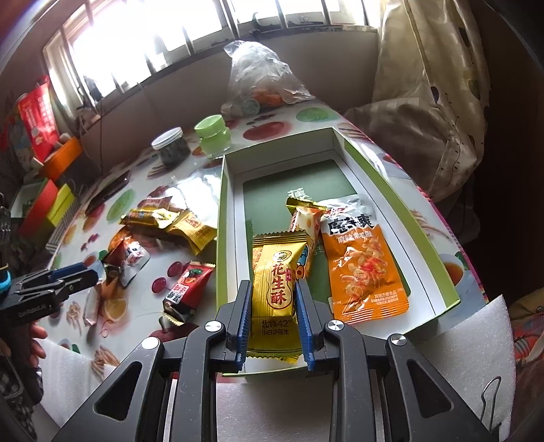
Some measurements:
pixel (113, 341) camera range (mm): 156
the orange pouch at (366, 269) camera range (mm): 141
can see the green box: Yes
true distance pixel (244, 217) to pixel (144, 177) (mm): 325
